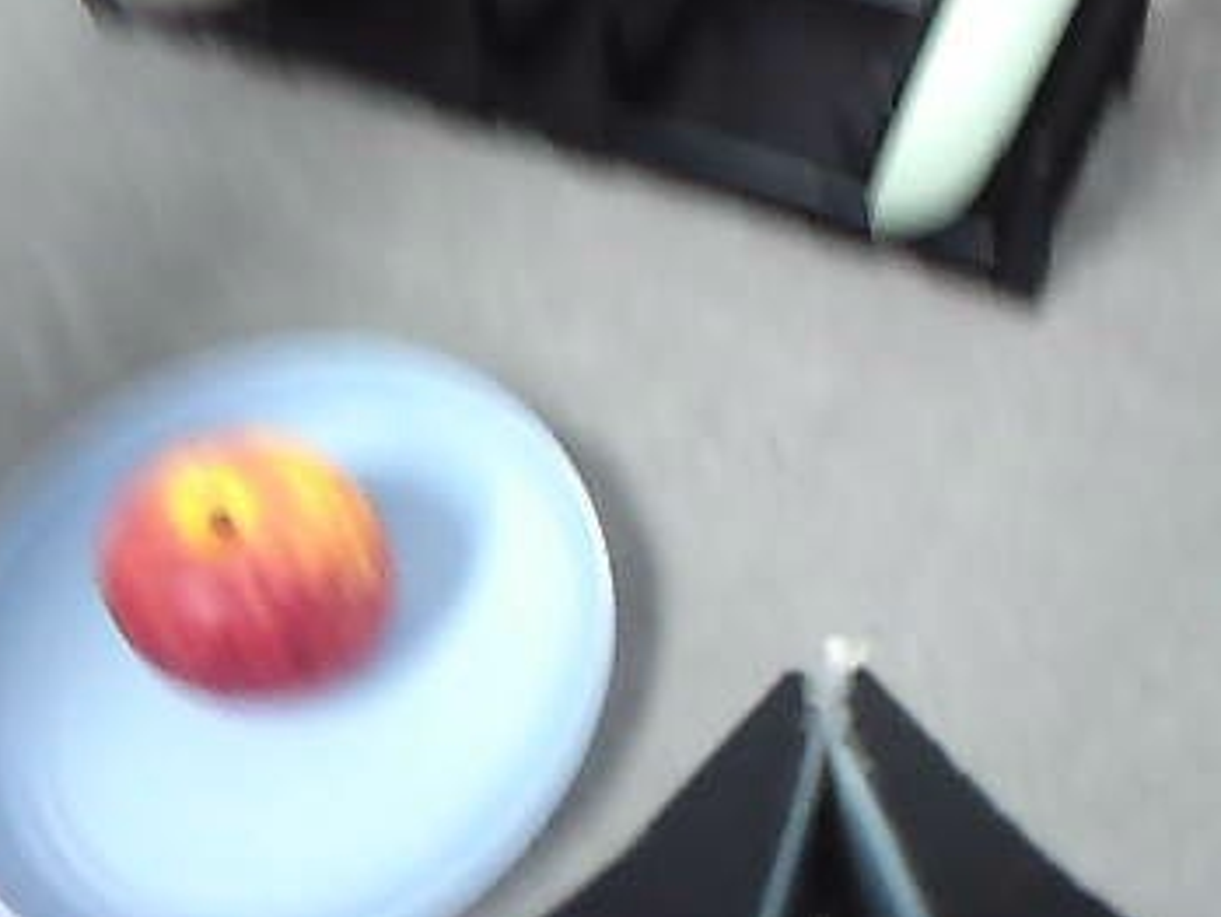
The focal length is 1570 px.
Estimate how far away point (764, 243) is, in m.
0.564
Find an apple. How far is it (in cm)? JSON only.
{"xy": [239, 558], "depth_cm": 41.6}
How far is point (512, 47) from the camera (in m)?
0.579
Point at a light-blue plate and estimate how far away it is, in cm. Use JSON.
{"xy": [194, 848], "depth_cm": 45.4}
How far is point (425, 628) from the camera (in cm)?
49.0
